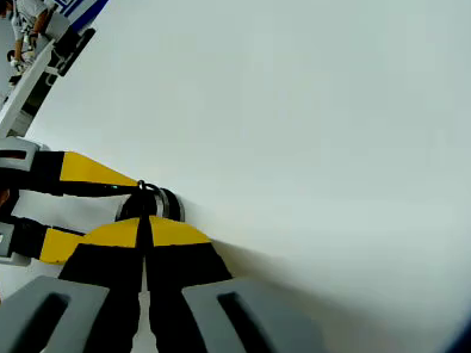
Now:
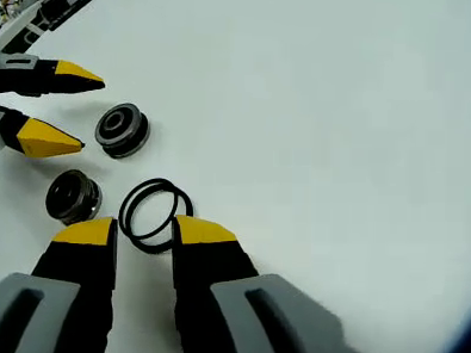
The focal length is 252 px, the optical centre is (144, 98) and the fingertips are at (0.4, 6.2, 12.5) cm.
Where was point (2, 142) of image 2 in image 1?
[27, 259]
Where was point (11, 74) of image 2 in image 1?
[6, 173]
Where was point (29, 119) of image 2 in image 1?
[48, 230]
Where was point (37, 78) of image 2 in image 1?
[40, 181]
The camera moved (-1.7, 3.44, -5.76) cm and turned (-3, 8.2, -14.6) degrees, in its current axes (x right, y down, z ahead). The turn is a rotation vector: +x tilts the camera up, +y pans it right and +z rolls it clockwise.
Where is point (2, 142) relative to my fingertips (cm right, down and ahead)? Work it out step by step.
Match in image 1: (27, 259)
Lens distortion: too large to triangulate
Depth by eye ≈ 17.5 cm
Right of the camera ≈ -11.2 cm
Down from the camera ≈ 3.5 cm
Offset = (right, down, depth) - fingertips = (-11.2, 3.5, 17.5) - (0.4, 6.2, 12.5) = (-11.6, -2.7, 5.0) cm
Between the fingers? no
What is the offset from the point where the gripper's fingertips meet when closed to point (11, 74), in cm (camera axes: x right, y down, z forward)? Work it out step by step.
Match in image 1: (6, 173)
Lens distortion: too large to triangulate
Depth by eye ≈ 21.1 cm
Right of the camera ≈ -12.4 cm
Down from the camera ≈ -2.3 cm
Offset = (right, down, depth) - fingertips = (-12.4, -2.3, 21.1) - (0.4, 6.2, 12.5) = (-12.8, -8.5, 8.6) cm
Between the fingers? no
